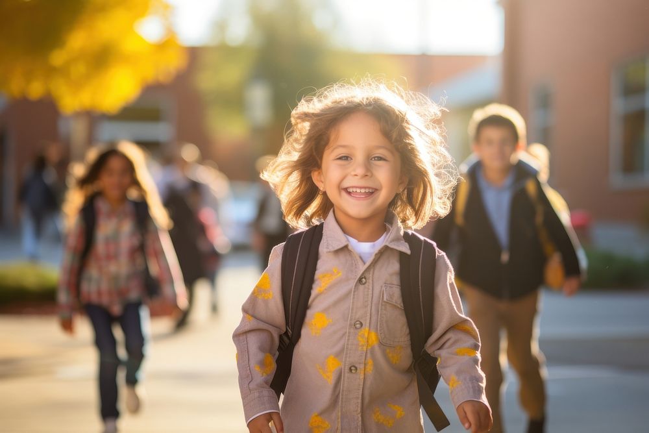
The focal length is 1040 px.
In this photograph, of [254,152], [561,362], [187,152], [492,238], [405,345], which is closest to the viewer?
[405,345]

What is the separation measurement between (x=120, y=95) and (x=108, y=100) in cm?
18

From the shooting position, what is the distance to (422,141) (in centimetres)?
353

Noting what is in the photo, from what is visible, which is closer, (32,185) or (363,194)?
(363,194)

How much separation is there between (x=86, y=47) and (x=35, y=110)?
25167mm

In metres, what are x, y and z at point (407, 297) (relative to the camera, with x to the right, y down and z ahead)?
(0.26, 0.26, 3.29)

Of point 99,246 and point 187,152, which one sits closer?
point 99,246

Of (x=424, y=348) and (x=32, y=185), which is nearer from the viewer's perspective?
(x=424, y=348)

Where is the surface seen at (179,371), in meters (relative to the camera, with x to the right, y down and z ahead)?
(-1.17, 1.26, 8.41)

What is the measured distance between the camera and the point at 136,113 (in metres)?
39.1

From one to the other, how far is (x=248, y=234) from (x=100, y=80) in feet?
35.7

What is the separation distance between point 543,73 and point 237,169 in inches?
922

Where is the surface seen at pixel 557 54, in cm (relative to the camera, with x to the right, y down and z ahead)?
(448, -313, 2000)

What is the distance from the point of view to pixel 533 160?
6.07 m

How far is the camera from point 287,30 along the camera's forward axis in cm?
3847

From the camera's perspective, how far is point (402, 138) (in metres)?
3.41

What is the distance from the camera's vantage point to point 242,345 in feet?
10.9

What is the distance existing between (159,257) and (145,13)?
6547mm

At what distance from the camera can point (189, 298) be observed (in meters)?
11.6

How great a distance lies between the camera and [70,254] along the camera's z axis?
6055 millimetres

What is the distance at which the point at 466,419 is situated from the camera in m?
3.14

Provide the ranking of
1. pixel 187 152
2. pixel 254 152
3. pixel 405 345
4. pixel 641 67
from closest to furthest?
1. pixel 405 345
2. pixel 187 152
3. pixel 641 67
4. pixel 254 152

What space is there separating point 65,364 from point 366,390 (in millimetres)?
6047
